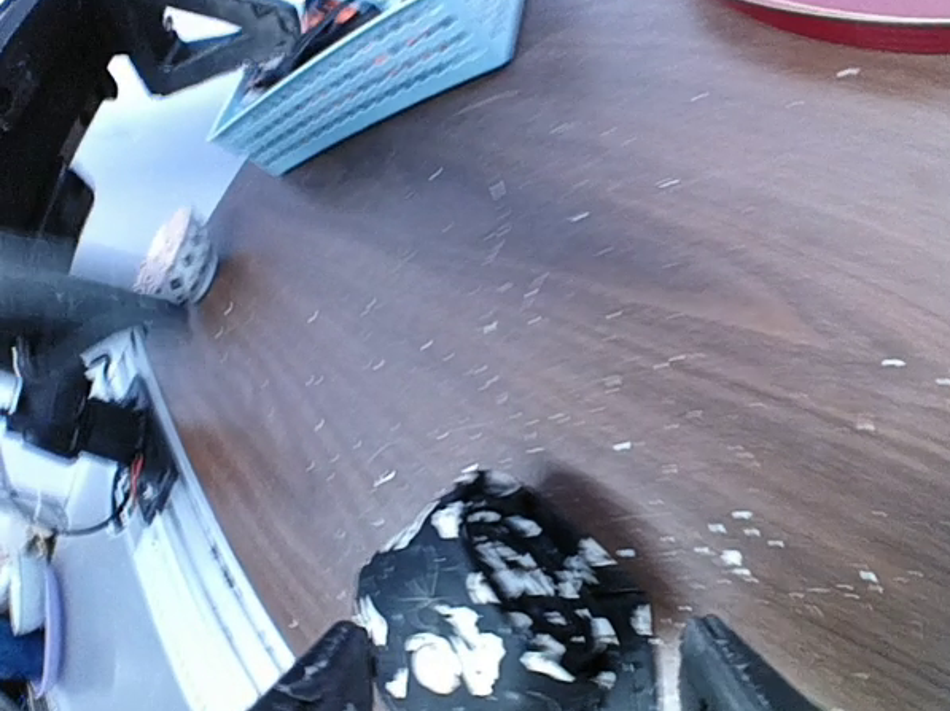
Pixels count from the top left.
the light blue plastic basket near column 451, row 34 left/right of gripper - Left
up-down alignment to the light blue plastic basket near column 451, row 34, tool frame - Up 16cm
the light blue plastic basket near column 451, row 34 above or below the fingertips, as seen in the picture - Above
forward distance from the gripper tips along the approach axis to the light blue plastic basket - 31cm
